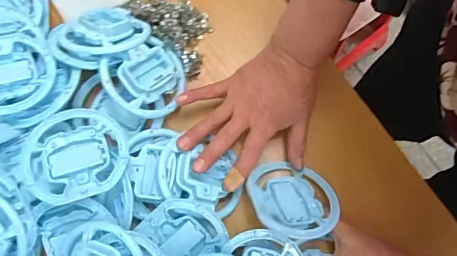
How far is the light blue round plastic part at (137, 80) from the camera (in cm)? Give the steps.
Edge pixels: (100, 80), (185, 80)
Actual span ≈ 9.9 cm
Apparent span = 185 − 100 = 85 px
Focal length ≈ 440 px
Depth = focal length × actual span / apparent span = 440 × 9.9 / 85 = 51.2 cm
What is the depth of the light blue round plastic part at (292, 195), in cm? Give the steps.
Edge pixels: (250, 200), (338, 200)
Actual span ≈ 9.8 cm
Apparent span = 338 − 250 = 88 px
Depth = focal length × actual span / apparent span = 440 × 9.8 / 88 = 49.0 cm
